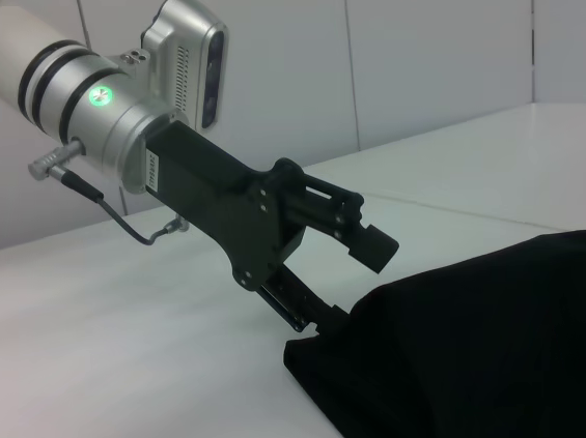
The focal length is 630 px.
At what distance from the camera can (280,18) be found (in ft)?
2.931

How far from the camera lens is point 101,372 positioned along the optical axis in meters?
0.397

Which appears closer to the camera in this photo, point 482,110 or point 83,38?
point 83,38

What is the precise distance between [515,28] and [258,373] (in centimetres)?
96.7

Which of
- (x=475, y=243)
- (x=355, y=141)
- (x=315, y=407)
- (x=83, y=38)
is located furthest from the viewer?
(x=355, y=141)

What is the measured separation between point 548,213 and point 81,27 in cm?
56.7

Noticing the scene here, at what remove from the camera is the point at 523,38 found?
3.755 feet

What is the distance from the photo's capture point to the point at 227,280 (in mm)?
521

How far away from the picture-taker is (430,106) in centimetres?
107.3

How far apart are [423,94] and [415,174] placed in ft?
1.033

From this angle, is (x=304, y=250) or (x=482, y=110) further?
(x=482, y=110)

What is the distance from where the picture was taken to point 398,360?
1.159 ft

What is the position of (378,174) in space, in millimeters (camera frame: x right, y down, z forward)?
(111, -58, 817)

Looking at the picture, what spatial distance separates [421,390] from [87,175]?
591 mm

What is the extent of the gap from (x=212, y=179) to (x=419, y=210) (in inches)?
14.10

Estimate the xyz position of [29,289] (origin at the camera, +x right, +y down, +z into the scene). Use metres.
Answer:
(-0.235, 0.063, 0.564)

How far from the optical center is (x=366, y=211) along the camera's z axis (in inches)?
26.06

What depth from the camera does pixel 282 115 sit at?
931 mm

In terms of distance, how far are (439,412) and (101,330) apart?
0.260 meters

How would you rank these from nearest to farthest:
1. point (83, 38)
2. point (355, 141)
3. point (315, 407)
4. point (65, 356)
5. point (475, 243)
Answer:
point (315, 407), point (65, 356), point (475, 243), point (83, 38), point (355, 141)

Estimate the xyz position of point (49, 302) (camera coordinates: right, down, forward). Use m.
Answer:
(-0.203, 0.070, 0.527)

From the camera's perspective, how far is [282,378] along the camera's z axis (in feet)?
1.181

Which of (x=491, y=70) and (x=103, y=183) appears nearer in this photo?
(x=103, y=183)
